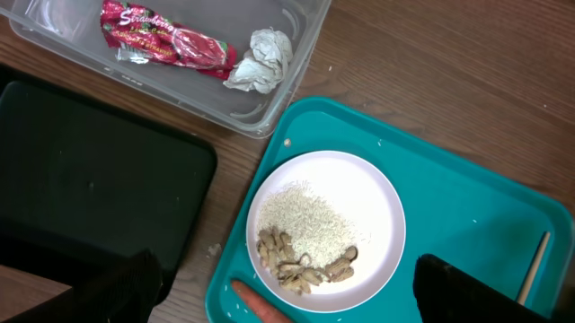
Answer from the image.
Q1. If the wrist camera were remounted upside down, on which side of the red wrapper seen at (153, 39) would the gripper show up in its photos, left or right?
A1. Left.

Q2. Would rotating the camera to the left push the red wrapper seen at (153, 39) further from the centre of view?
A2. No.

